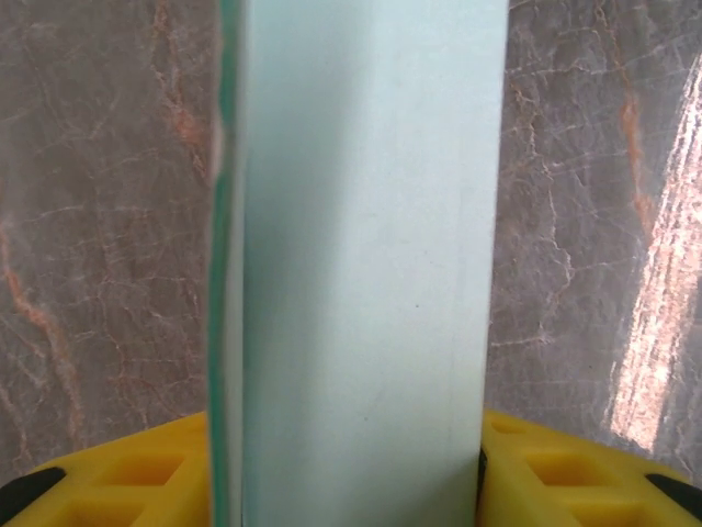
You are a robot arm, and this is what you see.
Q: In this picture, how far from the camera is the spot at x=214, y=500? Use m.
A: Approx. 0.069m.
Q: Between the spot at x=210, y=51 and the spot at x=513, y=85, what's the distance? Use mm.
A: Approx. 120mm.
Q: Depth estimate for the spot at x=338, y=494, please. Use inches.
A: Approx. 2.6in.
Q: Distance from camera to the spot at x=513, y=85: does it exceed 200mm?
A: No.
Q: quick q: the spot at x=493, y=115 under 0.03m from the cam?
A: No.
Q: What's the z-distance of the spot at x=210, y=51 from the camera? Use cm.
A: Approx. 17.4cm.
